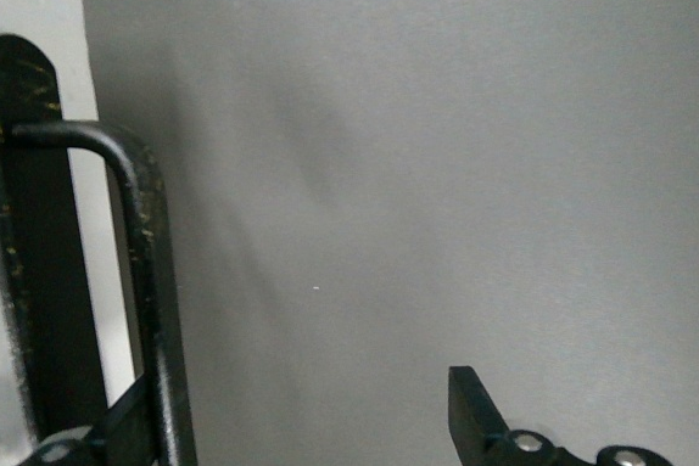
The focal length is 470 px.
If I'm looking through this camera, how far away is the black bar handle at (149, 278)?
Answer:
118 millimeters.
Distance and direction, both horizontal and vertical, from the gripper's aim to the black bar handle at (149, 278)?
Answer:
38 millimeters to the left and 52 millimeters up.
